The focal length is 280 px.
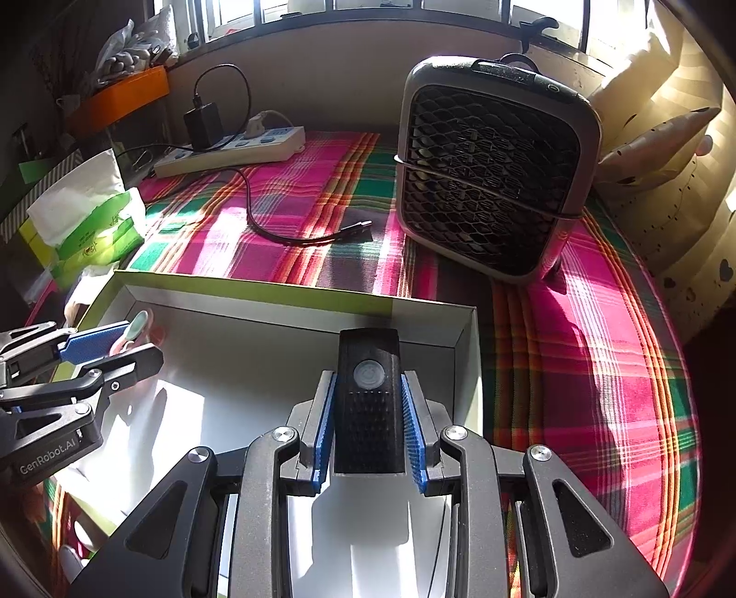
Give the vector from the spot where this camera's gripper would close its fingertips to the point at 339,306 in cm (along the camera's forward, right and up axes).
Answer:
(0.4, -1.4, 3.8)

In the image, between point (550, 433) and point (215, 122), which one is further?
point (215, 122)

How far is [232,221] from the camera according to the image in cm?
22.8

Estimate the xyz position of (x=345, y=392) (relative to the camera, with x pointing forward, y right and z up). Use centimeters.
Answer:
(10.9, -0.8, -3.3)

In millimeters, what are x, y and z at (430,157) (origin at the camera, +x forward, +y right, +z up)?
(140, 37, 85)

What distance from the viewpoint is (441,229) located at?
0.168m

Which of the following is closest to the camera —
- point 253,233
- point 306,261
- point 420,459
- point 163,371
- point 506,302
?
point 420,459

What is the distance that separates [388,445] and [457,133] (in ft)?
0.494

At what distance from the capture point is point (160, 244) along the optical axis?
0.217m

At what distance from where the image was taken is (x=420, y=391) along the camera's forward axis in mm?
103

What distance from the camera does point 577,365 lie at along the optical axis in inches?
5.42

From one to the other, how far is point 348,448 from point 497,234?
0.445ft

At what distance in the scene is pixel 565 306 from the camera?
166mm

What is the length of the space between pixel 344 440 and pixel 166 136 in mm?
706

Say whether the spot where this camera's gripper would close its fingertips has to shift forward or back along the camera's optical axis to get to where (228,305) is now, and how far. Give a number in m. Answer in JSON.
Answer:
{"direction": "forward", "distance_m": 0.022}

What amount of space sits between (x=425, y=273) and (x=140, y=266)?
249mm

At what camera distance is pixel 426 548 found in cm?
8.6

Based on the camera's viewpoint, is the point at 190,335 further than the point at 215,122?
No

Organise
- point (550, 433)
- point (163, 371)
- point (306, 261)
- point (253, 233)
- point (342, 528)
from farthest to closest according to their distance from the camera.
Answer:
point (253, 233) > point (306, 261) > point (163, 371) > point (550, 433) > point (342, 528)

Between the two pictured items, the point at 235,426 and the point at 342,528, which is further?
the point at 235,426

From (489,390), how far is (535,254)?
0.081 meters

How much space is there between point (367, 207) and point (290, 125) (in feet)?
0.907

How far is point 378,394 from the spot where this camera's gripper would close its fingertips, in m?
0.022

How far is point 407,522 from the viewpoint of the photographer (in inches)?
3.74

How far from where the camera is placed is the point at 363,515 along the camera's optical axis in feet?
0.320

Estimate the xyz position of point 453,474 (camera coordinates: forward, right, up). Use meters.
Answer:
(0.067, 0.025, -0.046)

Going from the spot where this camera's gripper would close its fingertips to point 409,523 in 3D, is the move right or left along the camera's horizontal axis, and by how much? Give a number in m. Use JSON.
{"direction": "right", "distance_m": 0.018}
